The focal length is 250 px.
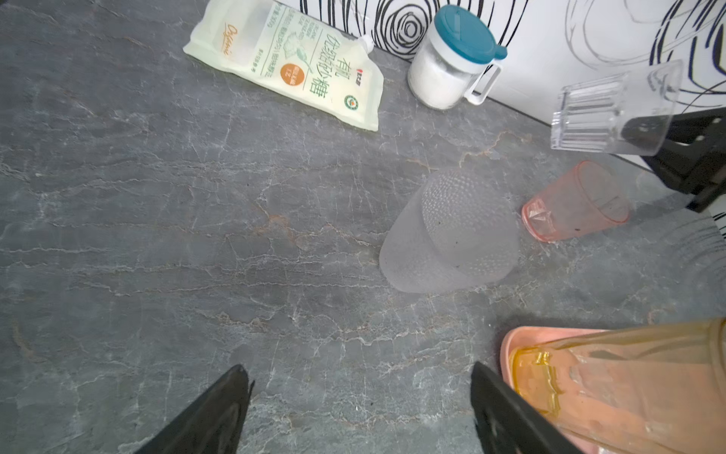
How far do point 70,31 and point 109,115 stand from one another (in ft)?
0.309

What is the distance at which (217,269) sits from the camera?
19.7 cm

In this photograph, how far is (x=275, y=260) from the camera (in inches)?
8.42

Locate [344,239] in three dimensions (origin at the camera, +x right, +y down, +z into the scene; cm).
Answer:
(-1.5, 0.8, 24.2)

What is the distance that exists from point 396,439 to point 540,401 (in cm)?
12.4

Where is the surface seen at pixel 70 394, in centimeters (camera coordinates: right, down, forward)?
(-17.0, 8.9, 14.8)

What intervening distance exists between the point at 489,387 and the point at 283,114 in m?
0.279

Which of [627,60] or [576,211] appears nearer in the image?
[576,211]

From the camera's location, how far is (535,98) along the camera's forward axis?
1.498ft

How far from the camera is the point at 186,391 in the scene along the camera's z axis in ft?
0.543

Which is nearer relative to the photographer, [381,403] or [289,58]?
[381,403]

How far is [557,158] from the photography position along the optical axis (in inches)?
16.54

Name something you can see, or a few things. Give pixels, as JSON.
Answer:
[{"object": "frosted glass", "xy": [452, 232]}]

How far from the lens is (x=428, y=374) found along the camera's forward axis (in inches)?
8.69

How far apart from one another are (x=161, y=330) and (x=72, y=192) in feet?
0.388

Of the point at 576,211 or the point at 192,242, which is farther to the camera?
the point at 576,211

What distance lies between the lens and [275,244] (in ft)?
0.718

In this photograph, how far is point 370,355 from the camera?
211mm
